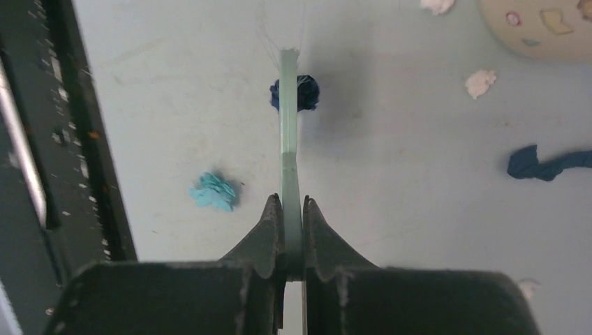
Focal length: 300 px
Prompt: Between the point at (58, 148) and the point at (472, 206), how much farther out is the latter? Give it in mm. Just the number.
Response: 85

Prompt: I need to know which of the point at (264, 234) and the point at (192, 169) is farther from the camera.
Response: point at (192, 169)

Prompt: how far apart the point at (149, 200) and the point at (192, 169)
Give it in mm. Just the number.
Response: 61

Prompt: How far does the camera sit from the point at (333, 49)? Give it in mm. Just the number.
Response: 310

Prompt: If I'm looking through this camera, how far away is the point at (149, 200)? Give it in mm. Just the number.
Response: 335

